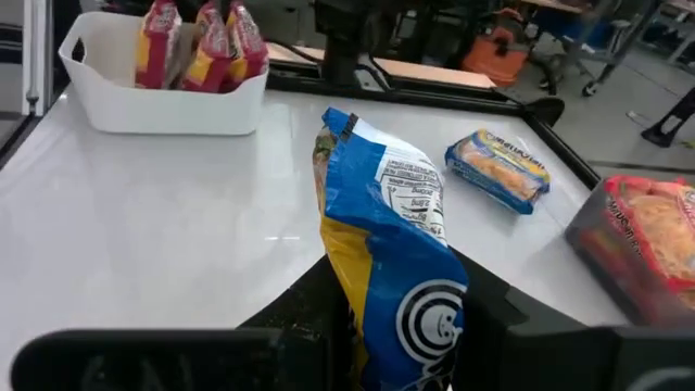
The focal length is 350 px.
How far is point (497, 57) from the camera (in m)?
2.657
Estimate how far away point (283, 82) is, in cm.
52.6
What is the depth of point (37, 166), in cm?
32.4
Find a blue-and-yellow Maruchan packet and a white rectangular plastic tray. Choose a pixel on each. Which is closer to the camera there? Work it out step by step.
Blue-and-yellow Maruchan packet: pixel (396, 265), depth ≈ 7.1 cm
White rectangular plastic tray: pixel (126, 109), depth ≈ 35.8 cm
Comparison: 7.1 < 35.8
Answer: blue-and-yellow Maruchan packet
